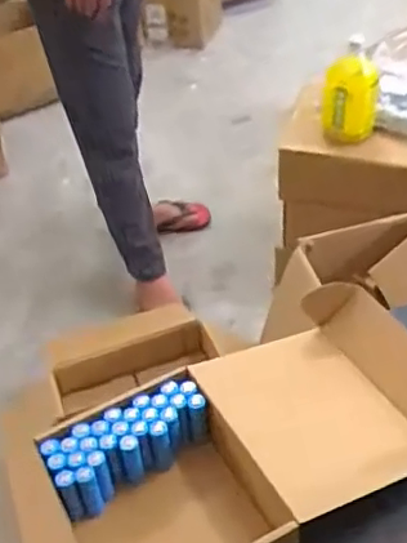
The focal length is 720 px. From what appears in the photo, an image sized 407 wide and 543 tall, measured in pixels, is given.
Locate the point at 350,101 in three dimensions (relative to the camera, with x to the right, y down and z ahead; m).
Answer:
(0.306, -0.352, 1.497)

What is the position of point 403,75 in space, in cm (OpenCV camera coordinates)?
(47.6, -46.4, 171.5)

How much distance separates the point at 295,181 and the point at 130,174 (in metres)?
0.36

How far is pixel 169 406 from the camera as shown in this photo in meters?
0.55

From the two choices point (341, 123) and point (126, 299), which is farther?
point (126, 299)

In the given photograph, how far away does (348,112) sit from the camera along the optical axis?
152.4 centimetres

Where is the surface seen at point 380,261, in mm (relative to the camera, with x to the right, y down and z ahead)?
(278, -16, 1120)

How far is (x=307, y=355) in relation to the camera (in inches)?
23.93

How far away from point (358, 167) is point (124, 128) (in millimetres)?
500

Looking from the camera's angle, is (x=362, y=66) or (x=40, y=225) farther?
(x=40, y=225)

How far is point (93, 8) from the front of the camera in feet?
4.32

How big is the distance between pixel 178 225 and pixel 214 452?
4.451ft

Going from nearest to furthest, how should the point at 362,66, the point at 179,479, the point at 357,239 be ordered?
the point at 179,479 < the point at 357,239 < the point at 362,66

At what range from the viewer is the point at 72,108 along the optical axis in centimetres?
155.5

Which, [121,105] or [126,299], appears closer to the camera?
[121,105]

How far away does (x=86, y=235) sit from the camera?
181.5 centimetres

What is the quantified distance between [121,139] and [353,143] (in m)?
0.49

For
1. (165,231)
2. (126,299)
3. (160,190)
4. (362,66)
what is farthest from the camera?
(160,190)

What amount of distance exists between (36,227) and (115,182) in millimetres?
357

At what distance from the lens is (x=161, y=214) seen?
1.94m

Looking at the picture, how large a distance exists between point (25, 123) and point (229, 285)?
86.1 cm

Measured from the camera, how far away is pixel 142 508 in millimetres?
543

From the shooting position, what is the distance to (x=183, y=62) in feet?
8.60
